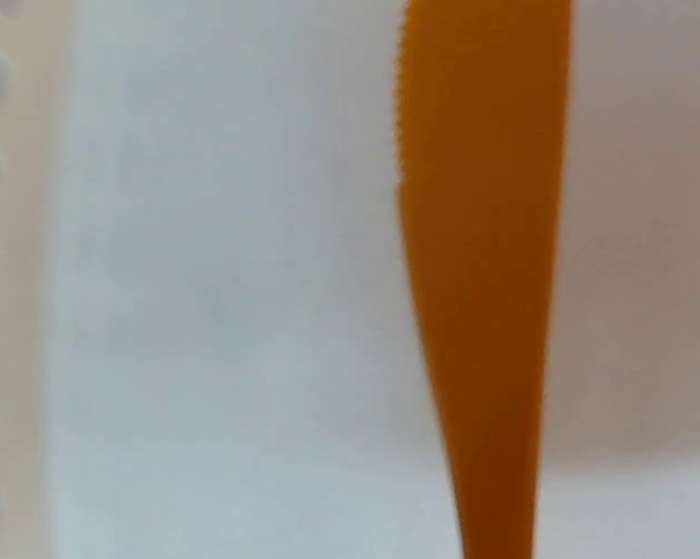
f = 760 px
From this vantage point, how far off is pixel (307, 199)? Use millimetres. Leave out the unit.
119
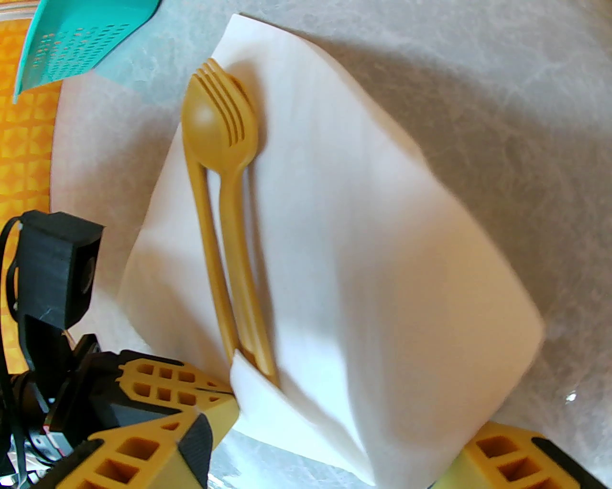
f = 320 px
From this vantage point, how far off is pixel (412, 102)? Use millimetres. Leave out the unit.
87
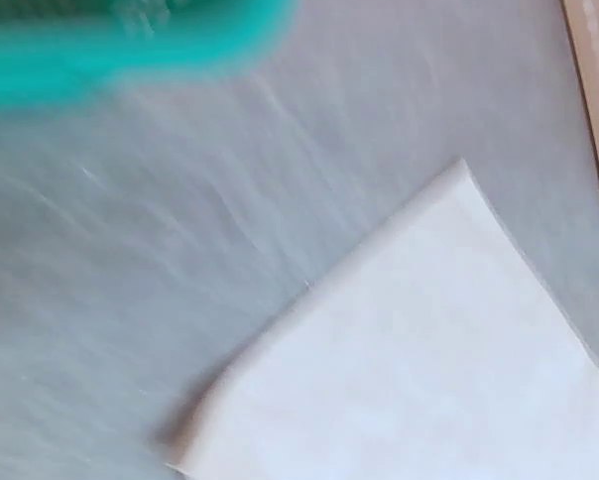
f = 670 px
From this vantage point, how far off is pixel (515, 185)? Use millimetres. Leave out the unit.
341
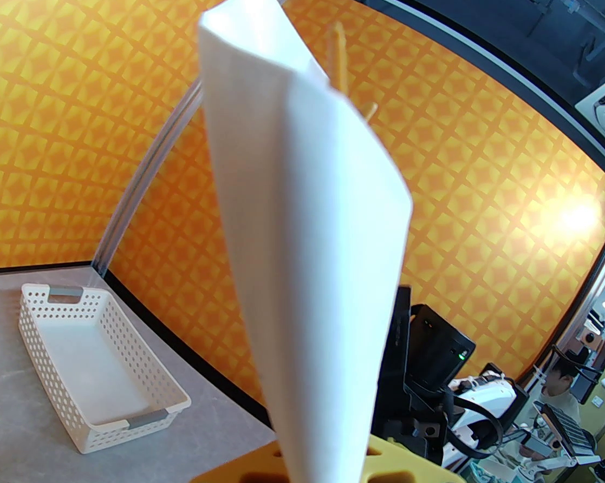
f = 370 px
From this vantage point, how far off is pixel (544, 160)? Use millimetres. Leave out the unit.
642
